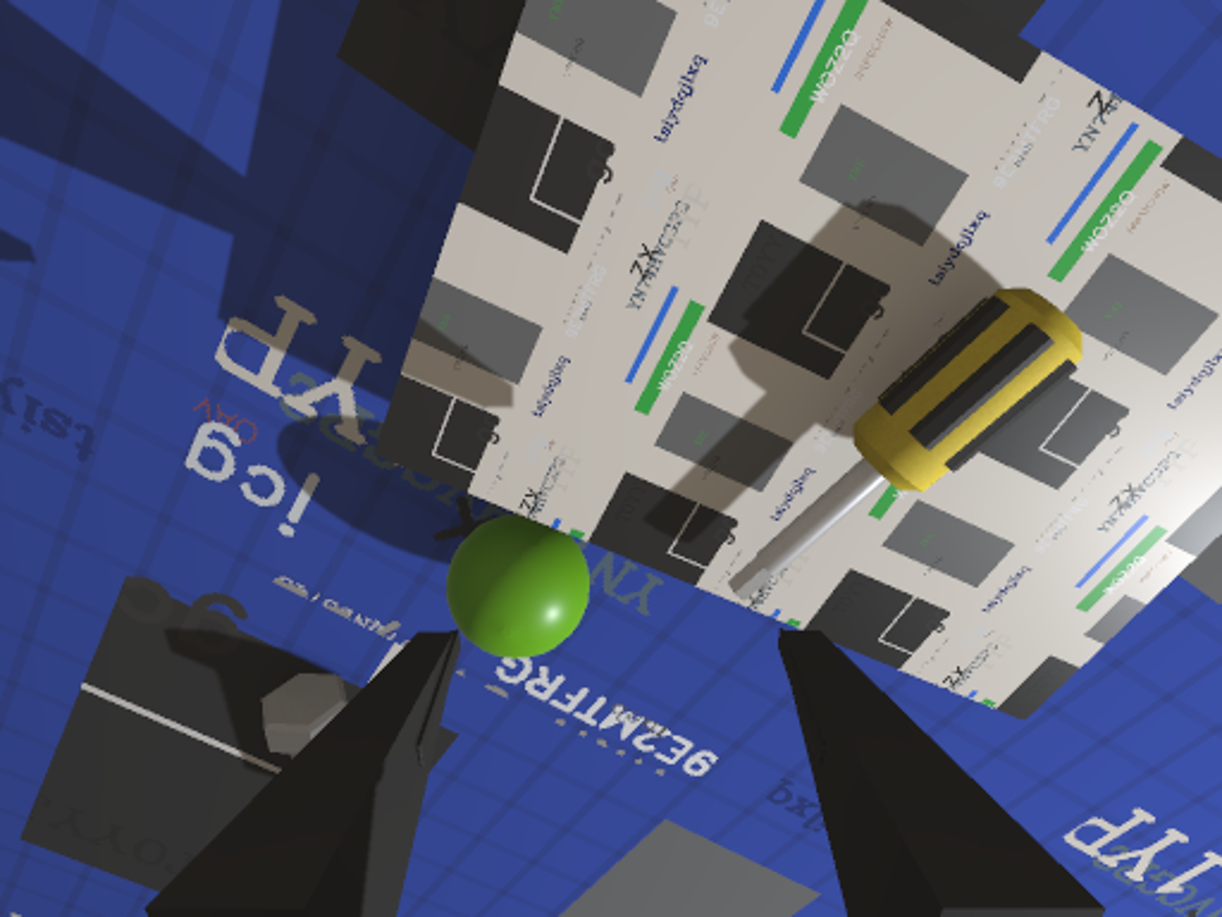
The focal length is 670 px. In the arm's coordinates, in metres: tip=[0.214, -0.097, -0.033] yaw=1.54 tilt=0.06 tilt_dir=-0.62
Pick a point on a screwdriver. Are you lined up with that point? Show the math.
Screwdriver: pixel (939, 414)
Going straight down, the gripper lands at: (623, 529)
Gap right in the picture ≈ 0.062 m
Gap up in the picture ≈ 0.041 m
Picture right, in the arm's axes = (cos(yaw), sin(yaw)) = (cos(1.54), sin(1.54)) = (0.031, 1.000)
Picture up, in the arm's axes = (-sin(yaw), cos(yaw)) = (-1.000, 0.031)
Move = gap right * picture right + gap up * picture up = 0.062 * (0.031, 1.000) + 0.041 * (-1.000, 0.031) = (-0.039, 0.063) m
New position = tip + move = (0.214, -0.097) + (-0.039, 0.063) = (0.175, -0.034) m
Length of the move = sqrt((-0.039)^2 + 0.063^2) = 0.074 m
Lined up (within 0.02 m)? 0.074 >= 0.02, so no
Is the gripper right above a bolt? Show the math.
Bolt: pixel (301, 710)
Going straight down, the gripper lands at: (623, 529)
Gap right in the picture ≈ -0.104 m
Gap up in the picture ≈ -0.077 m
Picture right, in the arm's axes = (cos(yaw), sin(yaw)) = (cos(1.54), sin(1.54)) = (0.031, 1.000)
Picture up, in the arm's axes = (-sin(yaw), cos(yaw)) = (-1.000, 0.031)
Move = gap right * picture right + gap up * picture up = -0.104 * (0.031, 1.000) + (-0.077) * (-1.000, 0.031) = (0.074, -0.106) m
New position = tip + move = (0.214, -0.097) + (0.074, -0.106) = (0.288, -0.203) m
Length of the move = sqrt(0.074^2 + (-0.106)^2) = 0.129 m
Lined up (within 0.02 m)? 0.129 >= 0.02, so no
